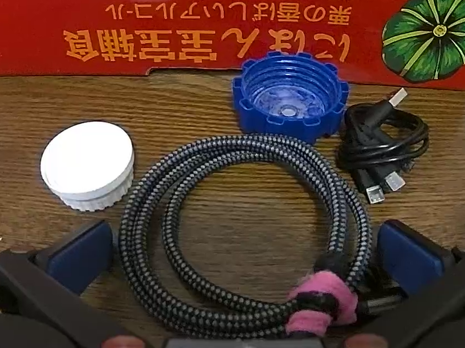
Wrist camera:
If the white ribbed lid were pushed directly toward the centre of the photo, which way would it move in the image, left or right?
A. left
B. right

B. right

In a coordinate system for this image where y increases upward, would the white ribbed lid get a higher y value than the blue screw cap at pixel x=291, y=100?
A. yes
B. no

B. no

Seen from the camera, is the motion right or left when the hand shifts sideways from where the white ribbed lid is to where the blue screw cap at pixel x=291, y=100 is?
A. right
B. left

A. right

Trimming the picture strip by strip from its top, does the blue screw cap at pixel x=291, y=100 survive longer than the white ribbed lid?
A. no
B. yes

A. no

